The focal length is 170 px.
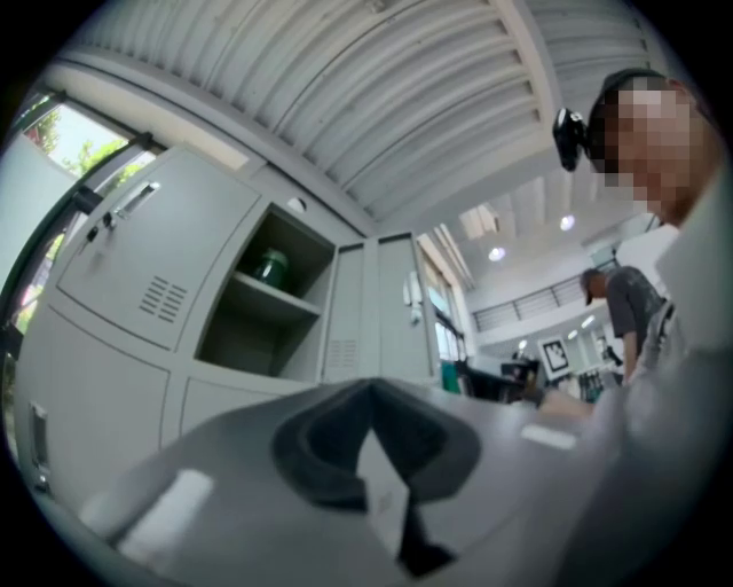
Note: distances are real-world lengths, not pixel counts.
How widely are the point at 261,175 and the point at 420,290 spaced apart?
128.1cm

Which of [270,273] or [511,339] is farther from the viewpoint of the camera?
[511,339]

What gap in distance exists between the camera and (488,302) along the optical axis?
5.637m

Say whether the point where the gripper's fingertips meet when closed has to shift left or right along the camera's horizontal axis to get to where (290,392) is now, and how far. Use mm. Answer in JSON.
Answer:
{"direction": "left", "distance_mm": 160}

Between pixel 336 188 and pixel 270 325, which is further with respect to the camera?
pixel 336 188

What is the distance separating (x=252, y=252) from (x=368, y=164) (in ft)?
3.955

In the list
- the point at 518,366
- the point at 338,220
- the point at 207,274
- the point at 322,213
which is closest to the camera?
the point at 518,366

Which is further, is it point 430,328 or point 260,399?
point 430,328

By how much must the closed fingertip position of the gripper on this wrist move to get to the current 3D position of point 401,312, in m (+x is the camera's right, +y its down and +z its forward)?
(0.070, -0.011, 0.279)

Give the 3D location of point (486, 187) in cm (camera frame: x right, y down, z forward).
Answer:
(91.7, -82.6, 105.4)

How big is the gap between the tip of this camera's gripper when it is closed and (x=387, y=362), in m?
0.249

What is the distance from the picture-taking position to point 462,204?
3.996 ft

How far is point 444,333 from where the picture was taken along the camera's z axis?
369.0 cm

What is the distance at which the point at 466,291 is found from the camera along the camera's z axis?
6494 millimetres

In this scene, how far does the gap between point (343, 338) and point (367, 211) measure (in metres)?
1.528

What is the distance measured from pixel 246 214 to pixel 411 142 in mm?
1357

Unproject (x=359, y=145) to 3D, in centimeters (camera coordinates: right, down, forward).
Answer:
(-6.5, -114.7, 108.2)

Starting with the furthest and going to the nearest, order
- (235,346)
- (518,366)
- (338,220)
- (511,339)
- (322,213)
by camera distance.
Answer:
(511,339) > (338,220) > (322,213) > (235,346) > (518,366)

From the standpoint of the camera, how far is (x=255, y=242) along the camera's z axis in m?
0.508

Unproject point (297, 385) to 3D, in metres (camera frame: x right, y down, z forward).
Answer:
(-0.143, 0.187, 0.313)

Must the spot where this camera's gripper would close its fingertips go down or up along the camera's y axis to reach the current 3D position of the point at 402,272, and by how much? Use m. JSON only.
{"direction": "up", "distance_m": 0.111}

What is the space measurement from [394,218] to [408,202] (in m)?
0.203

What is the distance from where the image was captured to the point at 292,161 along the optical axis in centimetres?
101.4

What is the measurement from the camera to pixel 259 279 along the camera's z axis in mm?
432

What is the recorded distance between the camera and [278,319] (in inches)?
21.77

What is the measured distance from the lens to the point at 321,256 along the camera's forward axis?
1.960ft

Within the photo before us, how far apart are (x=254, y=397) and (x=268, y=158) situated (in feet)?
4.775
